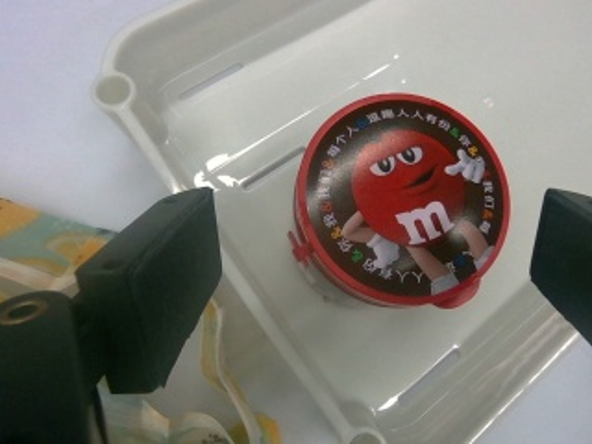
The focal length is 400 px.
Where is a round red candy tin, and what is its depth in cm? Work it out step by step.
Location: (402, 198)
Edges: (297, 190), (507, 210)
Size in the image = √((507 - 297)² + (210 - 190)²) = 211 px
Real size ≈ 6.2 cm
Depth = focal length · real size / size in the image = 400 · 6.2 / 211 = 11.8 cm
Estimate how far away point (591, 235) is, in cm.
8.1
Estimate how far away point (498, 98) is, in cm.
22.1
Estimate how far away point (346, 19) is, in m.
0.218
